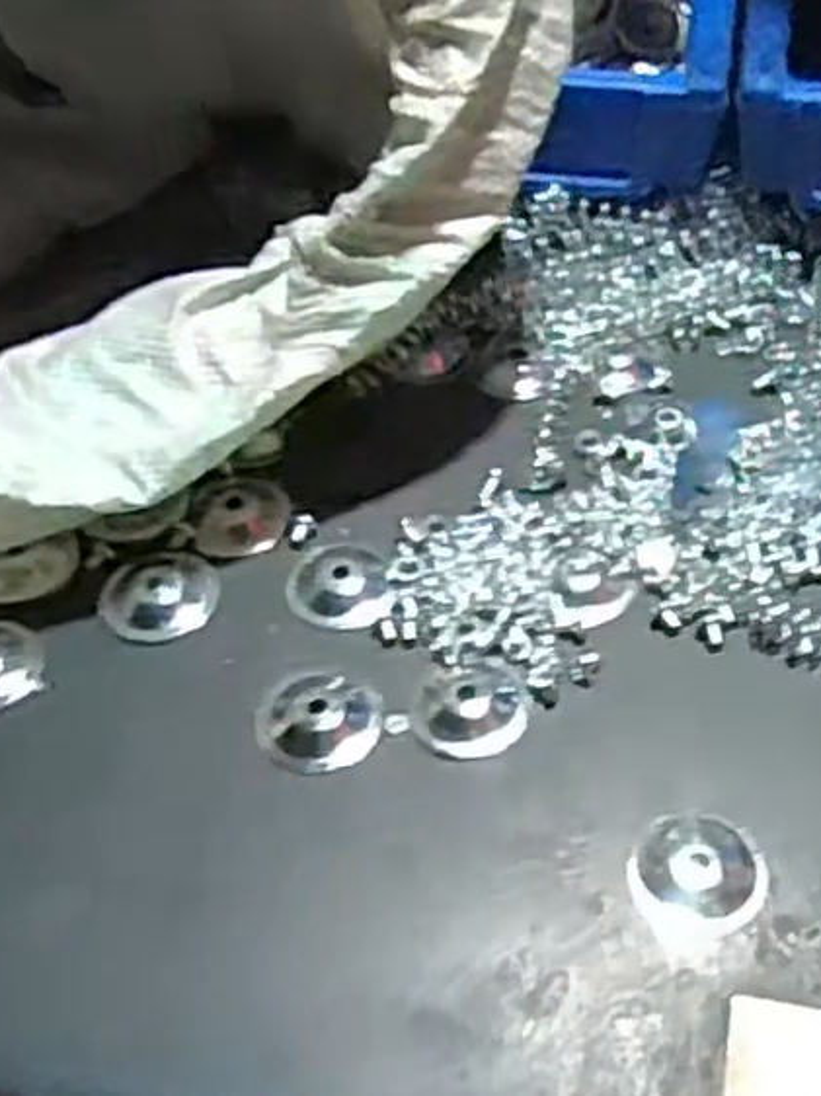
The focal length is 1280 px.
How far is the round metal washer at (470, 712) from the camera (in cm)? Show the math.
Endpoints: (411, 712), (529, 712)
Actual size ≈ 3.2 cm
Size in the image = 529 − 411 = 118 px
Depth = focal length × actual size ÷ size in the image = 1280 × 3.2 ÷ 118 = 34.7 cm
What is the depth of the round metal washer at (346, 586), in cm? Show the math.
Endpoints: (286, 588), (392, 588)
Actual size ≈ 3.2 cm
Size in the image = 392 − 286 = 106 px
Depth = focal length × actual size ÷ size in the image = 1280 × 3.2 ÷ 106 = 38.6 cm
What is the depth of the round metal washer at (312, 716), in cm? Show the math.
Endpoints: (257, 722), (384, 722)
Actual size ≈ 3.5 cm
Size in the image = 384 − 257 = 127 px
Depth = focal length × actual size ÷ size in the image = 1280 × 3.5 ÷ 127 = 35.3 cm
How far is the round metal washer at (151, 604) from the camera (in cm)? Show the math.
Endpoints: (98, 599), (218, 599)
Actual size ≈ 3.6 cm
Size in the image = 218 − 98 = 120 px
Depth = focal length × actual size ÷ size in the image = 1280 × 3.6 ÷ 120 = 38.4 cm
